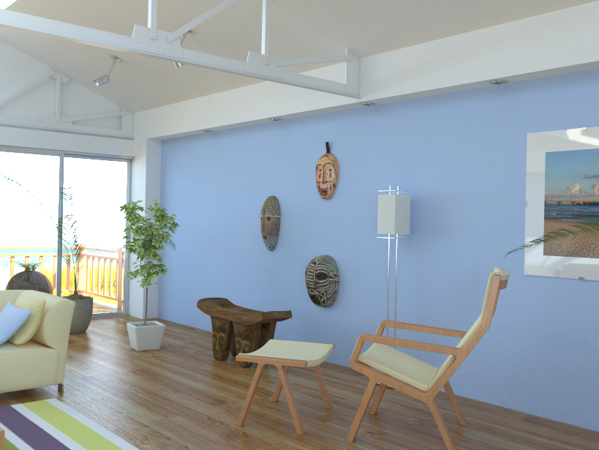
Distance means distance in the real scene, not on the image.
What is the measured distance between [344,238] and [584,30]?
100 inches

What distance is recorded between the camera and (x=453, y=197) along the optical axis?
15.5 ft

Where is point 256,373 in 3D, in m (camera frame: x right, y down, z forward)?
(-0.26, 0.88, 3.85)

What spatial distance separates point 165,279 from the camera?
7924mm

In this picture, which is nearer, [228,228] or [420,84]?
[420,84]

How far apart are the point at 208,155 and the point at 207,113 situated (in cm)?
54

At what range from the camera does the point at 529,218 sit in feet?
14.0

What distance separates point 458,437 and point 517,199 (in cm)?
161

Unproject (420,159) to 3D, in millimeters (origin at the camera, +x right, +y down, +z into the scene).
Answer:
(927, -500, 4972)

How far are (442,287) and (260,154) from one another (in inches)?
99.8

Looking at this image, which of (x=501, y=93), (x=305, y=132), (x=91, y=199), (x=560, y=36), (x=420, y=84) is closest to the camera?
(x=560, y=36)

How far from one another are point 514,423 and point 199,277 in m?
4.17

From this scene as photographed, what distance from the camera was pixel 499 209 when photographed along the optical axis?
4444mm

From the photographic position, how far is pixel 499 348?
4436 millimetres

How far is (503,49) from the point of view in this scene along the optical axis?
421 centimetres

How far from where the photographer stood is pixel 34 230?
293 inches

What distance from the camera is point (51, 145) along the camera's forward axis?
748 cm

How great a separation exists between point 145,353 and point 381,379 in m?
3.02

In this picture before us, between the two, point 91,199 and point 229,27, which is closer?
point 229,27

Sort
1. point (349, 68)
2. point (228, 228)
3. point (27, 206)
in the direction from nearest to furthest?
point (349, 68) < point (228, 228) < point (27, 206)

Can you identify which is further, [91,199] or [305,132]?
[91,199]

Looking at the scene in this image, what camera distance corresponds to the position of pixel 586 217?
3.98m

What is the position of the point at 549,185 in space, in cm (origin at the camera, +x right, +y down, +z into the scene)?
(161, -25, 416)
